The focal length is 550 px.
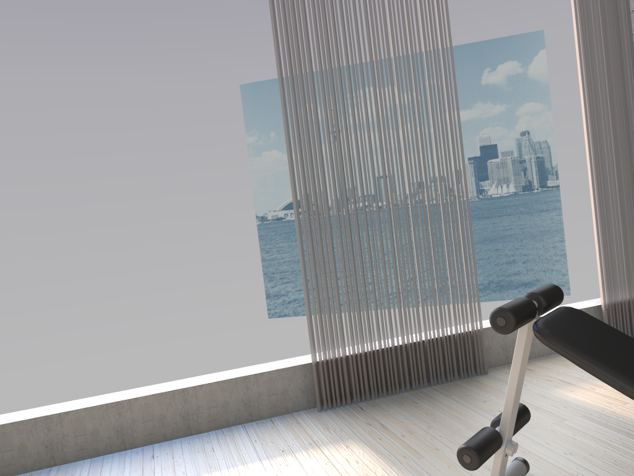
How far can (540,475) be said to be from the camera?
2.10m

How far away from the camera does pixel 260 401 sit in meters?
3.04

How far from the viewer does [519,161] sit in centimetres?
3075

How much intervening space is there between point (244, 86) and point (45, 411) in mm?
33011

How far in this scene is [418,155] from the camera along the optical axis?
324cm

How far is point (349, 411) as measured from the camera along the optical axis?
3008 millimetres

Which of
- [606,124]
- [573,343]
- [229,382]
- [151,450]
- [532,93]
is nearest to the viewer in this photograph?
[573,343]

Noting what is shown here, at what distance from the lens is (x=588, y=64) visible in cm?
360

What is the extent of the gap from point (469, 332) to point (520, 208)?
2960 cm

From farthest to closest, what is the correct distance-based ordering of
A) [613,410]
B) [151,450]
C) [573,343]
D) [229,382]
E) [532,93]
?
[532,93] → [229,382] → [151,450] → [613,410] → [573,343]

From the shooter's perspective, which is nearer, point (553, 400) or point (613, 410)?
point (613, 410)

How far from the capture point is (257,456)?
101 inches

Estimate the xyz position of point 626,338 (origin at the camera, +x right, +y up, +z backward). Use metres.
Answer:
(0.97, -0.31, -1.72)

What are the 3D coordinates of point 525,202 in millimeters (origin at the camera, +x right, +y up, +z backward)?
(11698, 1964, -30828)

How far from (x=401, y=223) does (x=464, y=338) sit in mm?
29369

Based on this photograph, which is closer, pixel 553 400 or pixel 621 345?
pixel 621 345

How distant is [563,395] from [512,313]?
1582mm

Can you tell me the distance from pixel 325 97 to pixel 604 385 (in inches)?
85.9

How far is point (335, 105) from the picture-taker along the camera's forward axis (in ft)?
10.2

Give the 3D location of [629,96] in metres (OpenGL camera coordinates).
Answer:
(2.11, 0.95, -3.70)

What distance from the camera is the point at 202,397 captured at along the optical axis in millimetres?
2946

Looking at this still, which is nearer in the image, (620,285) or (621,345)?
(621,345)

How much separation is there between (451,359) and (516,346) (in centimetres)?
165
